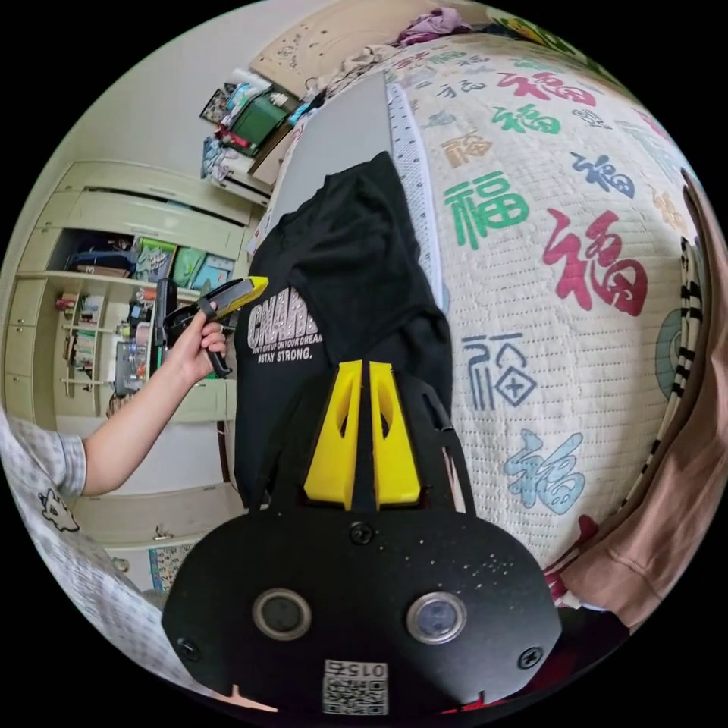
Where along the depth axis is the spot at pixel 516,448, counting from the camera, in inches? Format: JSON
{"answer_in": 6.2}
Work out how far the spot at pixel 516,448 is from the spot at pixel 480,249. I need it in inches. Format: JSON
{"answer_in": 8.0}
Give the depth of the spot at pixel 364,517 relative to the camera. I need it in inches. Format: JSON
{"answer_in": 1.9}
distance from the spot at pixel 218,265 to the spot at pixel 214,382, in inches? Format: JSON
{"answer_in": 49.2}
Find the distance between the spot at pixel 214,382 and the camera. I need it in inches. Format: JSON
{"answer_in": 71.0}
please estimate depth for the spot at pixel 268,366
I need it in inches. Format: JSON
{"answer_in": 16.6}
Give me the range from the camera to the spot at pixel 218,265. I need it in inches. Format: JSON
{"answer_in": 71.9}
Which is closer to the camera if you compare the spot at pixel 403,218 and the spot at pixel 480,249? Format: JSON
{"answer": "spot at pixel 480,249"}
